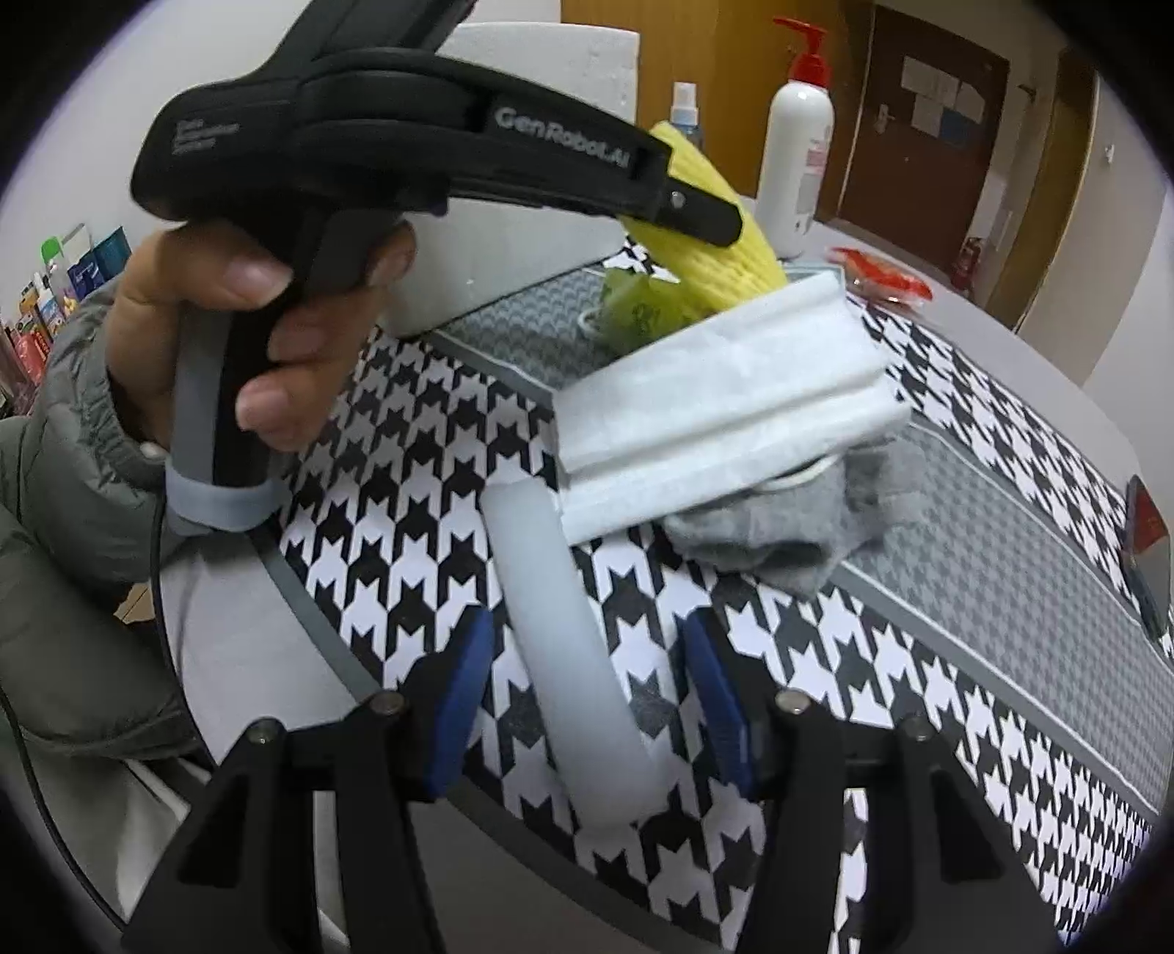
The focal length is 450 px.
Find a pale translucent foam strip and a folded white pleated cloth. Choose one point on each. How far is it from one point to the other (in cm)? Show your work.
Pale translucent foam strip: pixel (566, 639), depth ≈ 11.7 cm
Folded white pleated cloth: pixel (726, 404), depth ≈ 12.7 cm
Offset across the image ≈ 8.1 cm
Depth offset = 12.7 - 11.7 = 1.0 cm
Total distance = √(offset across the image² + depth offset²) = √(8.1² + 1.0²) = 8.2 cm
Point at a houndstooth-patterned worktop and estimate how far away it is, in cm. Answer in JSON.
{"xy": [918, 698], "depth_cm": 10.7}
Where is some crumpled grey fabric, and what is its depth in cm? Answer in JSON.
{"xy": [800, 530], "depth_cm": 11.7}
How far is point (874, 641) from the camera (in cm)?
12.1
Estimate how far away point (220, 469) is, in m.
0.103
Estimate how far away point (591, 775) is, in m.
0.095
